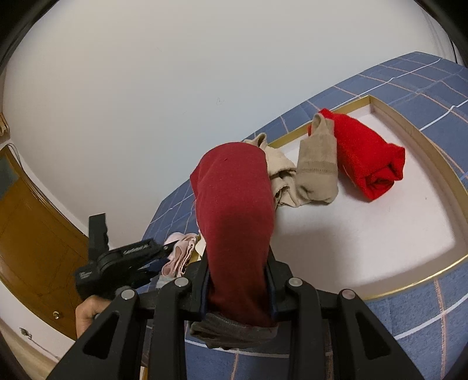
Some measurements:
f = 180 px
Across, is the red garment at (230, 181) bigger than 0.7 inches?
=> yep
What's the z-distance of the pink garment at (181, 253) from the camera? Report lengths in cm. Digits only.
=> 24.8
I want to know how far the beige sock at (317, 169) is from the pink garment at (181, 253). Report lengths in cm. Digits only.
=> 21.0
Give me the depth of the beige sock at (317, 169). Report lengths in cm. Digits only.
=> 16.3
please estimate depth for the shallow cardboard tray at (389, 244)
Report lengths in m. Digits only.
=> 0.104
